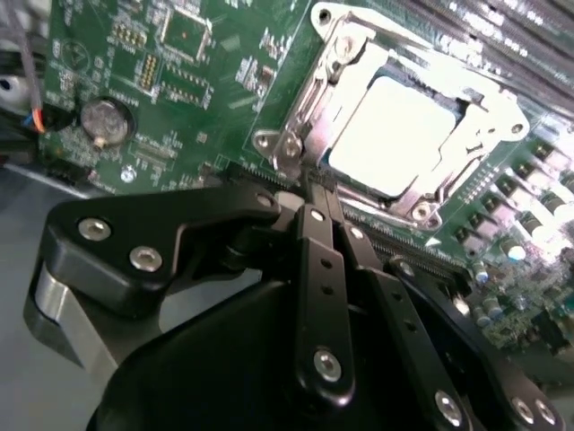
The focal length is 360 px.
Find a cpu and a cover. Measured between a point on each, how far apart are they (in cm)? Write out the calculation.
Cpu: at (390, 135), depth ≈ 14.7 cm
Cover: at (489, 111), depth ≈ 14.4 cm
Gap in the image plane ≈ 4.1 cm
Depth gap = 14.7 − 14.4 = 0.3 cm
Total distance = √(gap in the image plane² + depth gap²) = √(4.1² + 0.3²) = 4.1 cm
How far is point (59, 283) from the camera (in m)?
0.070
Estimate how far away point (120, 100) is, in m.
0.155
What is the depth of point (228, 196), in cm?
10.7
